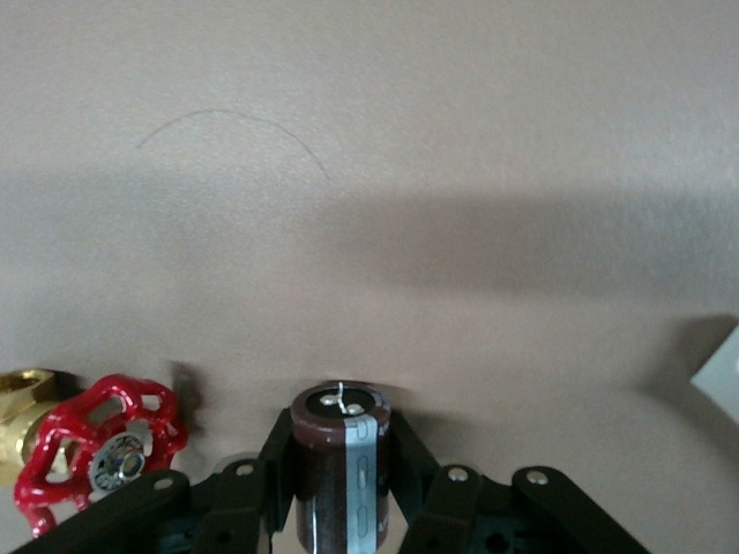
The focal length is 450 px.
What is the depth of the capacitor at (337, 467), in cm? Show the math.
Physical span ≈ 2.8 cm
Edges: (296, 467), (387, 467)
Span in the image = 387 − 296 = 91 px
Depth = focal length × physical span / span in the image = 450 × 2.8 / 91 = 13.8 cm
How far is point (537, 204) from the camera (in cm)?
13.4
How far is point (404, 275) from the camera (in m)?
0.143
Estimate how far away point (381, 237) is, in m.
0.142
